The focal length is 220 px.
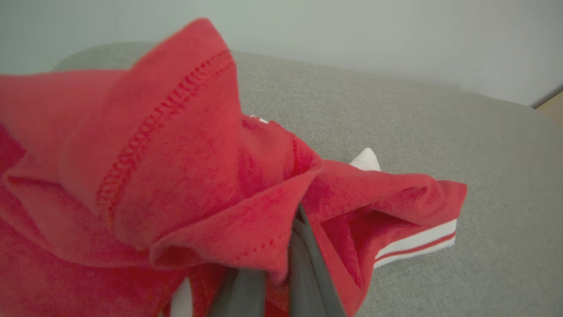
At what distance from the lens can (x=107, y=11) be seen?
29.2 centimetres

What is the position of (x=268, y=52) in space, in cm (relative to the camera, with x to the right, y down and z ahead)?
(-2.2, -21.9, 38.2)

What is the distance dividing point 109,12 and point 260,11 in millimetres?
217

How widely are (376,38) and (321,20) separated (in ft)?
0.37

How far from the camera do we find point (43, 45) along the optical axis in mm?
308

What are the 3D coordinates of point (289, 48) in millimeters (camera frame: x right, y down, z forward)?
(15, -226, 382)

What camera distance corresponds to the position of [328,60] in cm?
41.2

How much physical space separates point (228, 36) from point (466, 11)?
411mm

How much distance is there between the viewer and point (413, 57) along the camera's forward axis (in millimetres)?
421

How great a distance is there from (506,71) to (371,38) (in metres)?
0.36

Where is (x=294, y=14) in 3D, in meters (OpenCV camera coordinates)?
(0.021, -0.254, 0.335)

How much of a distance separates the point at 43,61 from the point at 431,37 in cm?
67.4

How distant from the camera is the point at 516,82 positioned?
489 millimetres

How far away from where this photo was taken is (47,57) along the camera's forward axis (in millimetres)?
324

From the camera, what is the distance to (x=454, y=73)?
459mm

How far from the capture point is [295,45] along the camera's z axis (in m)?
0.38

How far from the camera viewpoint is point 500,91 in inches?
20.14
